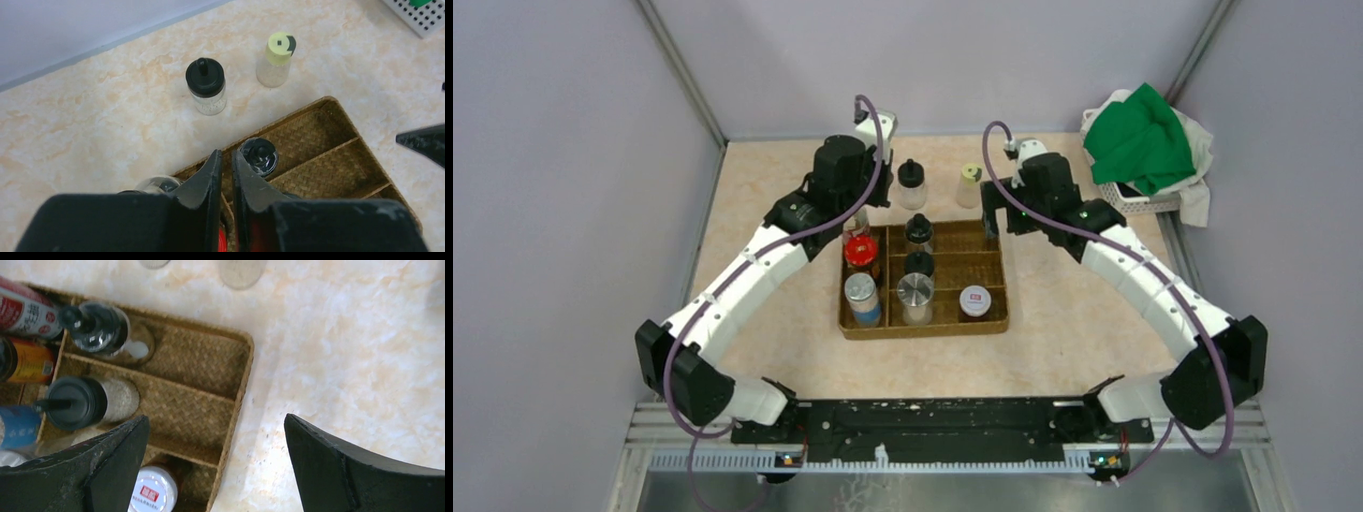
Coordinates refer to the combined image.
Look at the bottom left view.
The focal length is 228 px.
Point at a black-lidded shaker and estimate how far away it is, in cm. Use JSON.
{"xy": [86, 401], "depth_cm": 24.8}
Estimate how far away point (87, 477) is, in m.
0.079
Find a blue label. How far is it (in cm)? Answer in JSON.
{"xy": [15, 425], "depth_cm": 28.9}
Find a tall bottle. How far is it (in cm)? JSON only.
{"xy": [21, 311], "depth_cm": 27.1}
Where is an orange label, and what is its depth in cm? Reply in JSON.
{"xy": [28, 359], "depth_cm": 28.5}
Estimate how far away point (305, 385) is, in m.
0.335
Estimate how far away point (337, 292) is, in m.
0.331
